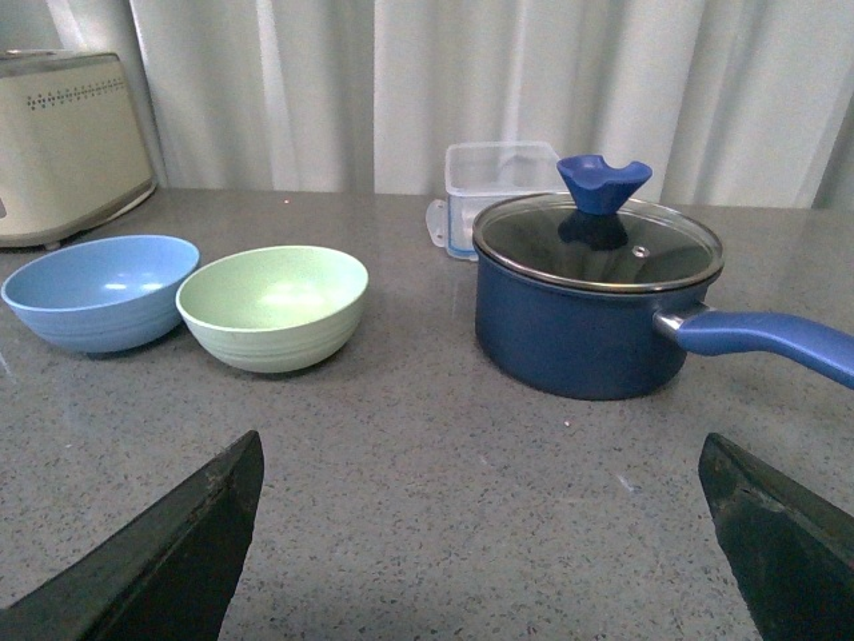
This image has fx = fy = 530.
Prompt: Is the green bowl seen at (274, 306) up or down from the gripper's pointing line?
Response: In the gripper's frame, pointing straight at the green bowl seen at (274, 306) requires the gripper to move down.

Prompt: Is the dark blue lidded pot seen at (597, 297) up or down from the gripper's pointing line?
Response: For pointing at the dark blue lidded pot seen at (597, 297), the required vertical shift in gripper coordinates is down.

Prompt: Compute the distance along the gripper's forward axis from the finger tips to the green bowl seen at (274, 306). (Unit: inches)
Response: The approach depth from the fingertips to the green bowl seen at (274, 306) is about 12.2 inches.

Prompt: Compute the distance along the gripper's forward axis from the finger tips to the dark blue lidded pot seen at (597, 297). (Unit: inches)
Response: The approach depth from the fingertips to the dark blue lidded pot seen at (597, 297) is about 7.8 inches.

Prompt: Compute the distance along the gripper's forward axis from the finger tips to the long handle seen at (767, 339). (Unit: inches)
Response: The approach depth from the fingertips to the long handle seen at (767, 339) is about 5.8 inches.

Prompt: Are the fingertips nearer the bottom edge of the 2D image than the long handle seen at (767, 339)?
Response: Yes.

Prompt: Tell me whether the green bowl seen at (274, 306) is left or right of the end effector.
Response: To bring the tool in line with the green bowl seen at (274, 306), nudge it left.

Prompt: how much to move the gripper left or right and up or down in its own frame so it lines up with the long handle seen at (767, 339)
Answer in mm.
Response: To line the gripper up with the long handle seen at (767, 339) in its own frame, it should move 160 millimetres to the right and 67 millimetres down.

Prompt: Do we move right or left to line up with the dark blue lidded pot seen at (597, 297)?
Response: To grasp the dark blue lidded pot seen at (597, 297), the jaws have to slide right.

